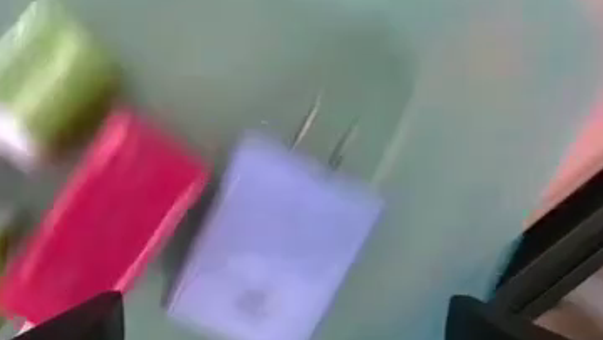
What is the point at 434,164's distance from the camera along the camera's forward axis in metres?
0.203

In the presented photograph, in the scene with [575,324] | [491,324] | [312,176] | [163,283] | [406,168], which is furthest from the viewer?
[575,324]

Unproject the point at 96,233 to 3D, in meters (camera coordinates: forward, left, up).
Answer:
(0.125, 0.049, -0.015)

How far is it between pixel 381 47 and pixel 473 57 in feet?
0.114

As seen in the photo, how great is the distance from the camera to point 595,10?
8.32 inches

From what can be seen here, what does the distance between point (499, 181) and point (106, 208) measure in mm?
147

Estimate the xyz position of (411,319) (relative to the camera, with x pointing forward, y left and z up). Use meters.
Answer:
(0.207, -0.041, -0.057)

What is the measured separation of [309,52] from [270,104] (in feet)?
0.069

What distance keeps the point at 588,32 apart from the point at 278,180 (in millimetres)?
133

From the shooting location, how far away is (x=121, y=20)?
0.546 ft

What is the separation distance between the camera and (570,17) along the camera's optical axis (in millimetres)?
209

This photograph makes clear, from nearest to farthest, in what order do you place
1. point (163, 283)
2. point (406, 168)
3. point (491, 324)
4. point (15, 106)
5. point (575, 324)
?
1. point (491, 324)
2. point (15, 106)
3. point (163, 283)
4. point (406, 168)
5. point (575, 324)

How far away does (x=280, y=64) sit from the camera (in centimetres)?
18.1

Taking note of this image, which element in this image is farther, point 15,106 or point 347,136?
point 347,136

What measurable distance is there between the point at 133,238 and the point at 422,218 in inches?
4.49

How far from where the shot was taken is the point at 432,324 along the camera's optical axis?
208mm

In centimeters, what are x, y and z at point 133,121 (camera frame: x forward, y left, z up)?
(12.4, 3.9, 1.1)

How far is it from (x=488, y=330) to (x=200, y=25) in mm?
125

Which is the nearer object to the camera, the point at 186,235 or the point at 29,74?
the point at 29,74

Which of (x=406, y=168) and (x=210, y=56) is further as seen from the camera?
(x=406, y=168)

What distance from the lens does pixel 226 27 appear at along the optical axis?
0.175 metres

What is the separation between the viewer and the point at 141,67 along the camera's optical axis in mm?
169

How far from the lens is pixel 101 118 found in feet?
0.528
